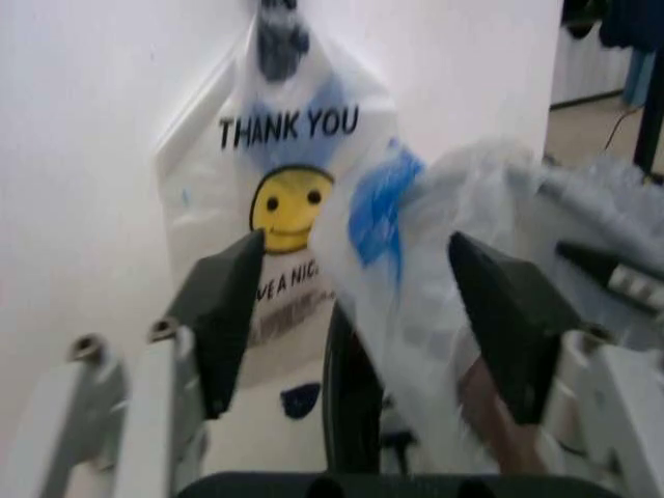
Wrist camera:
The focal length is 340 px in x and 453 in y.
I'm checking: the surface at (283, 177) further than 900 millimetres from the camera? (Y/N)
N

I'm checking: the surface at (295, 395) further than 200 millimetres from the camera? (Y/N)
Y

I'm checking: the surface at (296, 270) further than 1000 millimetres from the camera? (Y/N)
N

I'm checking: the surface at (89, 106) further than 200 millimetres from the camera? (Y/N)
Y

